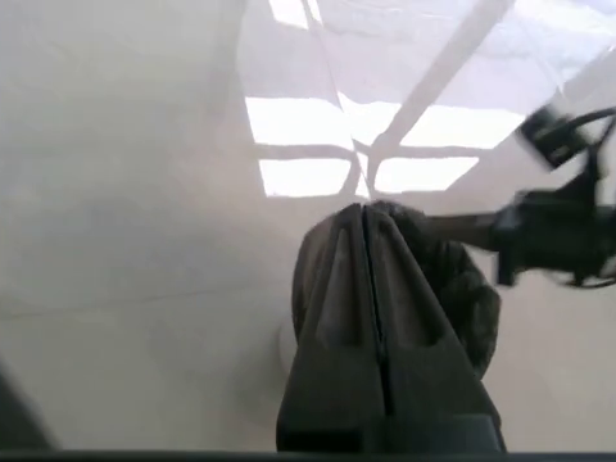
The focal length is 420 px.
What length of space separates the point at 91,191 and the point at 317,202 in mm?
393

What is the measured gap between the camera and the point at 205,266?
0.71 meters

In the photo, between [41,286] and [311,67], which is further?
[311,67]

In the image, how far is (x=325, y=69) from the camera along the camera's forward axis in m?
0.96

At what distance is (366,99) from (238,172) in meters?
0.35

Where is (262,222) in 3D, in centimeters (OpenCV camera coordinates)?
(-8.2, -1.6, 77.5)

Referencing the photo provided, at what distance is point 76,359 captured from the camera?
60.0cm

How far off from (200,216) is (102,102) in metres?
0.28

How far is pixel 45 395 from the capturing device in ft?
1.88

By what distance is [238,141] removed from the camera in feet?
2.70

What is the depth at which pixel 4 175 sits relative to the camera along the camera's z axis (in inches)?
26.47

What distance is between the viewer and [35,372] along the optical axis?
58.0 cm

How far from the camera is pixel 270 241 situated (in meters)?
0.77

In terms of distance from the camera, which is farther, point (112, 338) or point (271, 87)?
point (271, 87)

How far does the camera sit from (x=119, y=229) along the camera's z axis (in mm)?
690

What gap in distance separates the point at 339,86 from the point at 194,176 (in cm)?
39.1

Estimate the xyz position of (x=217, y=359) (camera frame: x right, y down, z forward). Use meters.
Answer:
(-0.140, 0.200, 0.656)

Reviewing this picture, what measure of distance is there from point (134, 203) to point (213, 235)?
0.461 feet

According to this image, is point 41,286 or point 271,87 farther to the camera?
point 271,87

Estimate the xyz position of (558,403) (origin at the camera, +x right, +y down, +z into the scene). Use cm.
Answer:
(46.8, 32.2, 75.4)

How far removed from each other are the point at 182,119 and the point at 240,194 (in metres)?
0.18
